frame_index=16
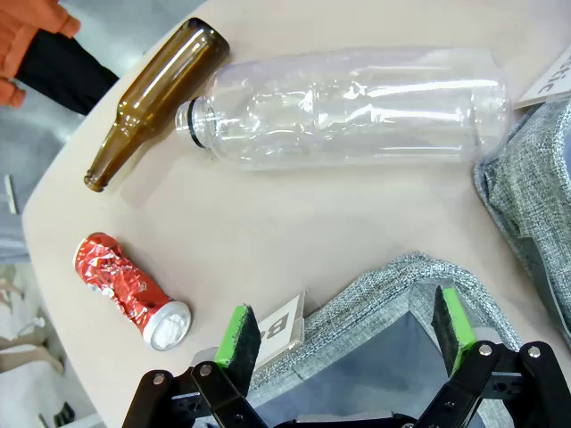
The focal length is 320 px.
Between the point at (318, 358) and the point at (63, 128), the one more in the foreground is the point at (318, 358).
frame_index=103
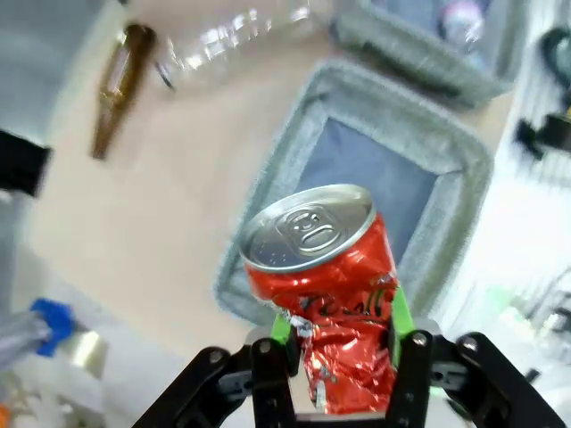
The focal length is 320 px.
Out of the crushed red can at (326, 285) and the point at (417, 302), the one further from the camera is the point at (417, 302).
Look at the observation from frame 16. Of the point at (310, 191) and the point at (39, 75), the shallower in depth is the point at (310, 191).
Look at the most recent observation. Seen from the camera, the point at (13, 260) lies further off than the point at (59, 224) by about 104.1 centimetres.
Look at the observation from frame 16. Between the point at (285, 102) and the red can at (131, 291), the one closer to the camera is the point at (285, 102).
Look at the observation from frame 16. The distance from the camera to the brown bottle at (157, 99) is 26.2 centimetres.
